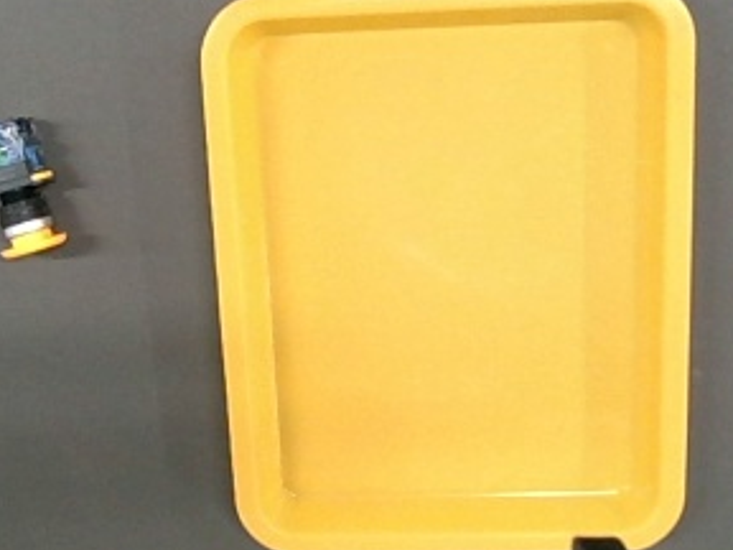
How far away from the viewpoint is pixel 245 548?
2.090 ft

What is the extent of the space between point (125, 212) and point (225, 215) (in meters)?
0.073

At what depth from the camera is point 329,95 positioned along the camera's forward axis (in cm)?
56.1

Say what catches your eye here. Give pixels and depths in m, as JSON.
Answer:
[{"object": "yellow tray", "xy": [451, 273], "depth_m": 0.584}]

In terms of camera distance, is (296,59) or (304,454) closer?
(296,59)

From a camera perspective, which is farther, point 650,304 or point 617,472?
point 617,472

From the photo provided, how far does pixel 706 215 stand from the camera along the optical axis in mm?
570

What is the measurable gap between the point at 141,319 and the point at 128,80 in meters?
0.146

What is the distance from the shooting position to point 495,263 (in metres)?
0.581

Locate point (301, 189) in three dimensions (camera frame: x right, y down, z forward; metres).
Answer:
(-0.038, -0.050, 0.575)

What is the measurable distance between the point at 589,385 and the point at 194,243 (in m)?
0.251

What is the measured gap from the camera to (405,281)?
58.6cm

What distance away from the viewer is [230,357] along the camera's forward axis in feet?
1.904

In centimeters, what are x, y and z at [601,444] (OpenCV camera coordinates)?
(14.1, 10.1, 60.5)

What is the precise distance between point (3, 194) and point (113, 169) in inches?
2.55

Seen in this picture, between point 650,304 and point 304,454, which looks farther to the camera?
point 304,454

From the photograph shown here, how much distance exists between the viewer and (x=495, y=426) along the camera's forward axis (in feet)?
1.988

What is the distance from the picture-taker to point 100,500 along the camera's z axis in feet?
2.080
